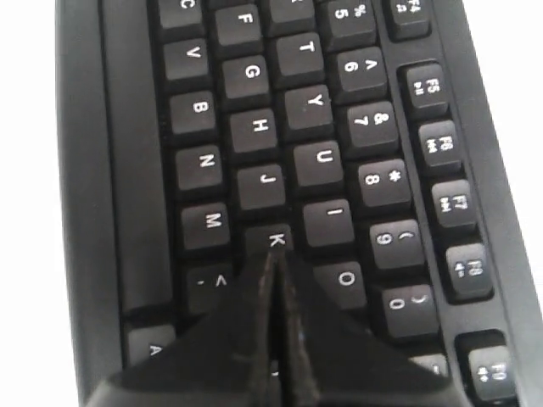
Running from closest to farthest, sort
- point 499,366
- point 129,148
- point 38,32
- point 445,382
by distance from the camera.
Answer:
1. point 445,382
2. point 499,366
3. point 129,148
4. point 38,32

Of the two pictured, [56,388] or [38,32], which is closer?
[56,388]

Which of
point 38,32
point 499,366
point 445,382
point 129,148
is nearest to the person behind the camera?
point 445,382

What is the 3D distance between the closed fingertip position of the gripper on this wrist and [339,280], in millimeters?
20

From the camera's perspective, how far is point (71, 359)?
14.5 cm

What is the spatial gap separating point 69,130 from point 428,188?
0.398 feet

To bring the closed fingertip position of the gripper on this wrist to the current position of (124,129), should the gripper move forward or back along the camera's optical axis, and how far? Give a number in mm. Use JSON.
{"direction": "forward", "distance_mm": 21}

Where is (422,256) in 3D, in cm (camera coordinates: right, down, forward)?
(4.5, 2.1, 12.5)

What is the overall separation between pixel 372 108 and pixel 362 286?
56 mm

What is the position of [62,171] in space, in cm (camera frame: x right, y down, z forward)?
(-7.2, -0.5, 14.5)

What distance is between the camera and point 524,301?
0.12m

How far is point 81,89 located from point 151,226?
5.7 centimetres

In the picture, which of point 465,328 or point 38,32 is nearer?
point 465,328

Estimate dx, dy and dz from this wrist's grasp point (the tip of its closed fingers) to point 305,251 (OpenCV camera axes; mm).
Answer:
(9, -14, 8)

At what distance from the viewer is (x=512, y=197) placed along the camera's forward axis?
0.430 feet

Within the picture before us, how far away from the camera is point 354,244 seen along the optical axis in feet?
0.42

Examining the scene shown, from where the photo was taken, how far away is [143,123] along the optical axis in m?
0.14

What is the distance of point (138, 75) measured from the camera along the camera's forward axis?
0.14m

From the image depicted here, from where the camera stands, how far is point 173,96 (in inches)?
5.56

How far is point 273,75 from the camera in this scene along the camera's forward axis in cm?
14.1

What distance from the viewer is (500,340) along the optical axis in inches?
4.78

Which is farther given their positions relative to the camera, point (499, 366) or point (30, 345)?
point (30, 345)

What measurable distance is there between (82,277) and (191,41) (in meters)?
0.09

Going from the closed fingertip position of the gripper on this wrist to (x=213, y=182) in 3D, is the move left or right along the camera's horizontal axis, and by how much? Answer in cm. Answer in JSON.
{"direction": "left", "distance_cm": 2.0}

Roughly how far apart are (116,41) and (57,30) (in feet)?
0.09

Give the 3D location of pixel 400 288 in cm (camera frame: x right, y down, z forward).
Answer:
(3.8, 3.0, 12.3)

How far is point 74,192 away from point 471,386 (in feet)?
0.45
